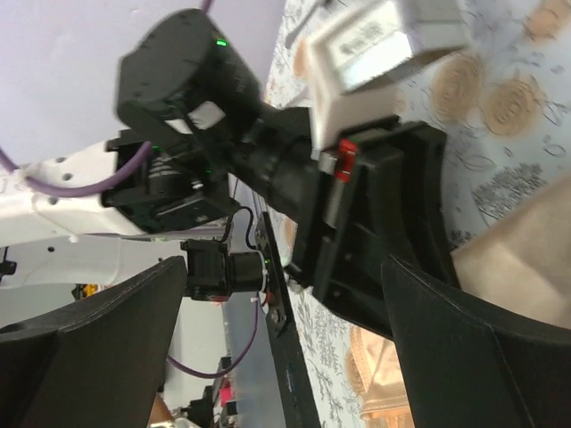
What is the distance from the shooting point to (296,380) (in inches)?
17.65

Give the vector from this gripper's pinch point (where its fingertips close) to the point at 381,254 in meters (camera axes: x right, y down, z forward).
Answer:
(0.048, -0.001, 0.023)

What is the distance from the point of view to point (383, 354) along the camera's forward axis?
239 millimetres

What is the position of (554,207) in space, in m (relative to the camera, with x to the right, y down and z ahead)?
(0.115, -0.005, 0.149)

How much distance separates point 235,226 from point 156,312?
2.368 feet

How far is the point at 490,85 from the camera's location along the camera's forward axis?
0.182 m

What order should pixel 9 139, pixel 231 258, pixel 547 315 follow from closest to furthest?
pixel 547 315 < pixel 231 258 < pixel 9 139

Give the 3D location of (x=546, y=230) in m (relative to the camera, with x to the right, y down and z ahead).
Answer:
(0.115, 0.006, 0.153)

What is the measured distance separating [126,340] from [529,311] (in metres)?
0.162

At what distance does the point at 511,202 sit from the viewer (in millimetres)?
170

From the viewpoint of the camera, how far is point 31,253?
35.6 cm

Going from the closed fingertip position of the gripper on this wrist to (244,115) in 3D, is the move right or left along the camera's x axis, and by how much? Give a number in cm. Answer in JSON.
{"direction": "left", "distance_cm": 2.1}

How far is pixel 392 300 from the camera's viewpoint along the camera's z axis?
0.437 ft

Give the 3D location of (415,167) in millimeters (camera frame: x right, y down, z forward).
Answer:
(65, -26, 176)

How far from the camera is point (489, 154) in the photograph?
0.597 ft

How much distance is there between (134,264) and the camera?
42.3cm

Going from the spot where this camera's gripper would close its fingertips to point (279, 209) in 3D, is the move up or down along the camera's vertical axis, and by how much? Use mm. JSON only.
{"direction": "up", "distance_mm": 24}

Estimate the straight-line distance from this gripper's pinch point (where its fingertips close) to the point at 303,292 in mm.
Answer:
288

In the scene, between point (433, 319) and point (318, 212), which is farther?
point (318, 212)

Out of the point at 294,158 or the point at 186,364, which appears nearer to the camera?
the point at 294,158

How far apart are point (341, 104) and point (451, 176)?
0.098 metres

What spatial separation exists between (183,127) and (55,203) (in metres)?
0.142

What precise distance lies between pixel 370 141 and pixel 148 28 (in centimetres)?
51.3

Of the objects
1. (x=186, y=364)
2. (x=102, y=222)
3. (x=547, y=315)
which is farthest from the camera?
(x=186, y=364)

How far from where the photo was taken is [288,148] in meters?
0.202

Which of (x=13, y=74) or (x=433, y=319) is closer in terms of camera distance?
(x=433, y=319)

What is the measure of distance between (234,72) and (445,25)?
9.9 cm
